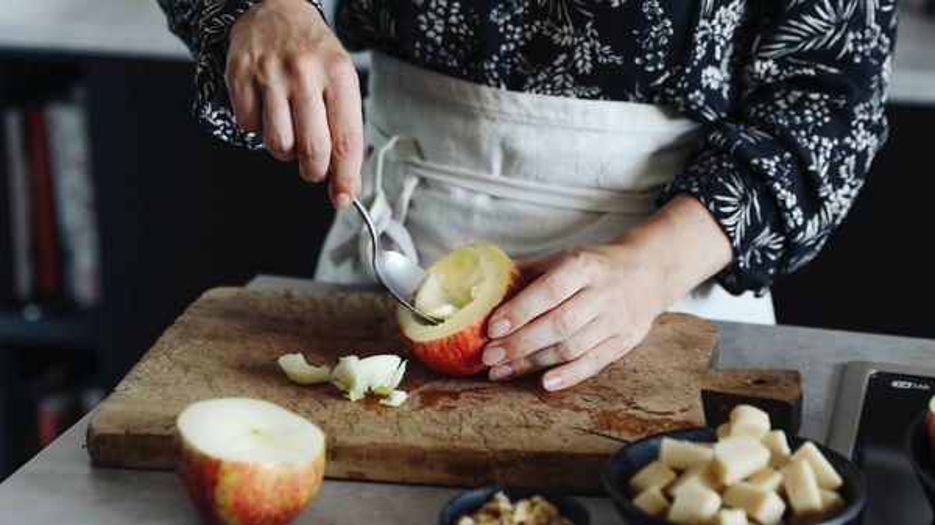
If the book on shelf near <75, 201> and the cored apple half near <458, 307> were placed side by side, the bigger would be the book on shelf.
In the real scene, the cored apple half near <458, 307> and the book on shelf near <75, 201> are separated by 3.3 ft, point to point.
